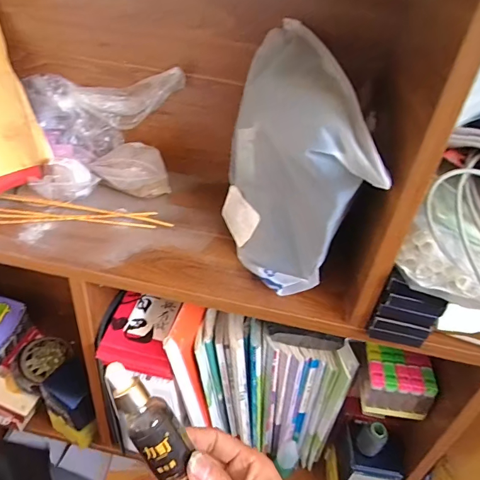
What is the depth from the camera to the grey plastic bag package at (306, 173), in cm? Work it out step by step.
Opposite edges: (296, 19), (296, 293)
True span parallel to the image plane ≈ 28.0 cm
Span in pixels = 293 - 19 = 274 px
Focal length ≈ 390 px
Depth = focal length × true span / span in pixels = 390 × 28.0 / 274 = 39.9 cm
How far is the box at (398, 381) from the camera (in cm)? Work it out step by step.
Opposite edges: (359, 384), (437, 384)
True span parallel to the image plane ≈ 9.9 cm
Span in pixels = 437 - 359 = 78 px
Depth = focal length × true span / span in pixels = 390 × 9.9 / 78 = 49.5 cm
